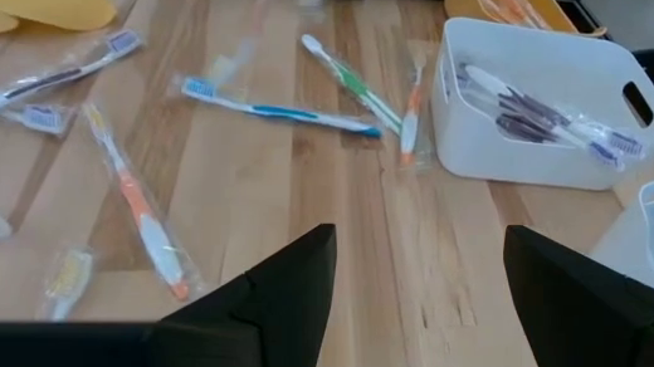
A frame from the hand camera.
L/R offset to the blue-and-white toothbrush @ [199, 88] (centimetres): left by 18.1
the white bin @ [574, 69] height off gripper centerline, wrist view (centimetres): up by 0.6
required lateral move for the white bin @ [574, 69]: right
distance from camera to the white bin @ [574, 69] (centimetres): 42.7
